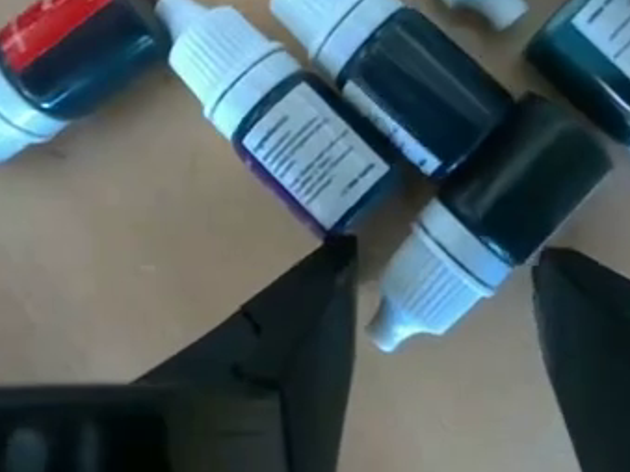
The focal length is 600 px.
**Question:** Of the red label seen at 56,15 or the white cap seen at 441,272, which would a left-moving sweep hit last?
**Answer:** The red label.

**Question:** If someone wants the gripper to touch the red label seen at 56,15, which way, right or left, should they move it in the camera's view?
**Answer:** Left.

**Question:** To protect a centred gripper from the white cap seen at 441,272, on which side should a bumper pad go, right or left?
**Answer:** Right.

